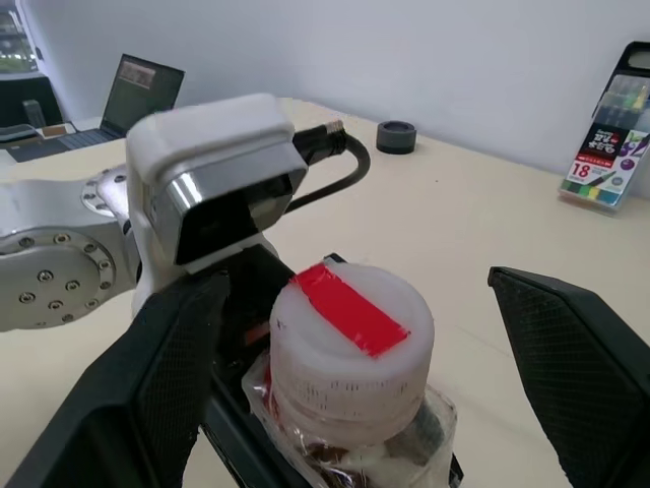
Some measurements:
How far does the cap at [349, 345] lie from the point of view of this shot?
97 mm
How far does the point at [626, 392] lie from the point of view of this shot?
60 mm
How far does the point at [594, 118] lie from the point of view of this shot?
504 mm
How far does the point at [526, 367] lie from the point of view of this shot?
86 mm
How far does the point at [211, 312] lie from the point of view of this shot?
88 mm
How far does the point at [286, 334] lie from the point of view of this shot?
102 mm
